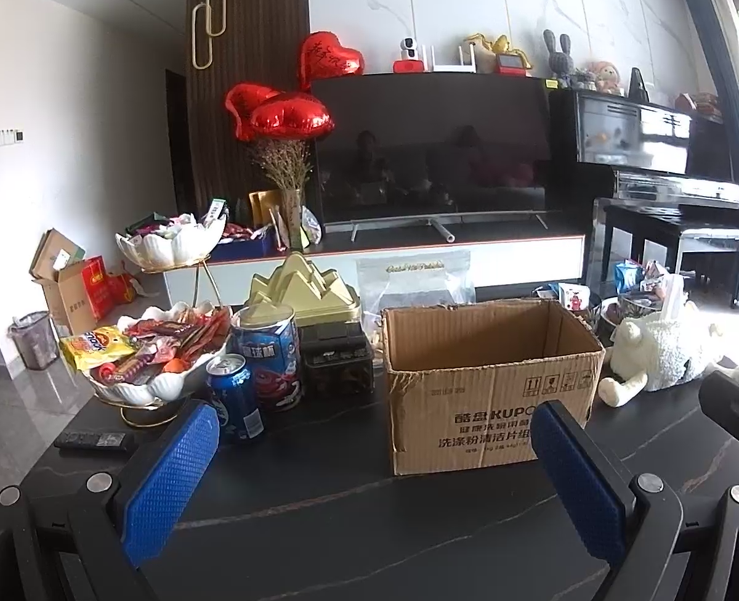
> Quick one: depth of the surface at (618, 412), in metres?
0.452 m.
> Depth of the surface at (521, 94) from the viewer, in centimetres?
158.1 cm.
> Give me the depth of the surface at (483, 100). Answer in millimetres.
1599 mm.
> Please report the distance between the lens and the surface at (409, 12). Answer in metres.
1.533 m.
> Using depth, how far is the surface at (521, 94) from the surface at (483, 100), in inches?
8.3 in.
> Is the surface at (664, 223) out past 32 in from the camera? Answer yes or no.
Yes.
